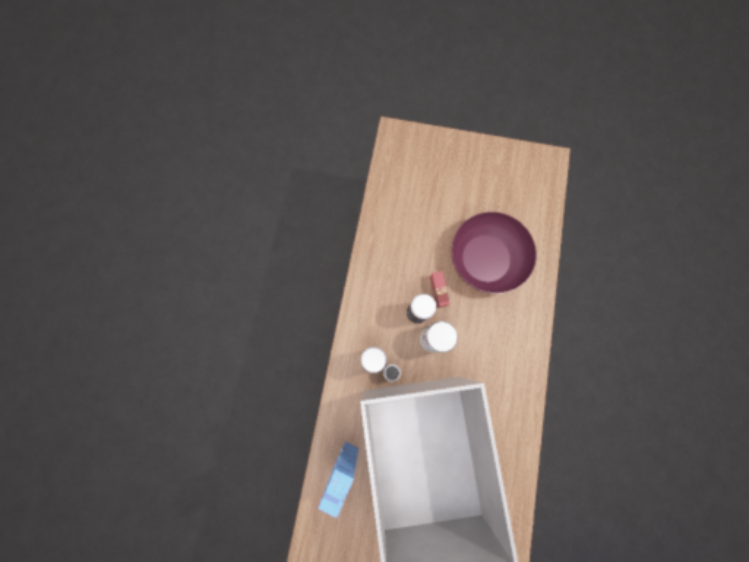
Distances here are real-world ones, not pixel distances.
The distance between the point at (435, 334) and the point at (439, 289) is 5 in.
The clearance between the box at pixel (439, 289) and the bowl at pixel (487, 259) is 1 in.
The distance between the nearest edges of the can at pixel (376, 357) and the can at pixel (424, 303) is 4 in.
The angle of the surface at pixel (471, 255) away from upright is 89°.
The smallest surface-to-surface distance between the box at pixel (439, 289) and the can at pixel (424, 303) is 1 in.
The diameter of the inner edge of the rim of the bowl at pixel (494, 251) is 8 in.
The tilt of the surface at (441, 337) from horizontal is 0°.
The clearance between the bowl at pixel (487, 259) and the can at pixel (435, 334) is 4 in.
